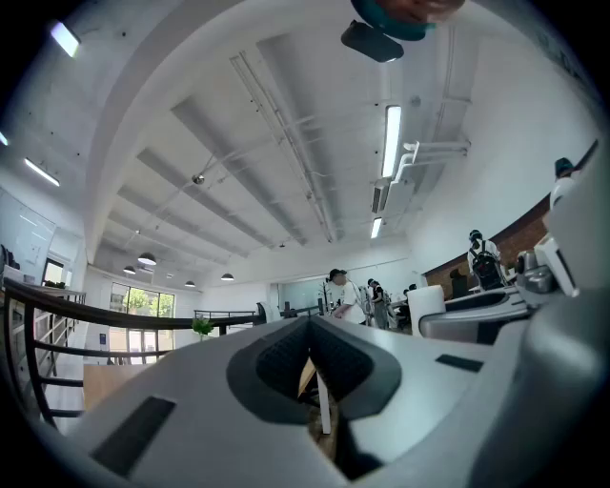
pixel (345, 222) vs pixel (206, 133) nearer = Pixel (206, 133)
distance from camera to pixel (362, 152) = 223 centimeters
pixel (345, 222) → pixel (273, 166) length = 284 centimeters
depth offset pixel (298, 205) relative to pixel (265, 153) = 147 centimeters
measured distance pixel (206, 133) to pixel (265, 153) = 108 centimeters
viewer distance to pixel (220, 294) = 594 centimeters
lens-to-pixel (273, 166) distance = 259 centimeters
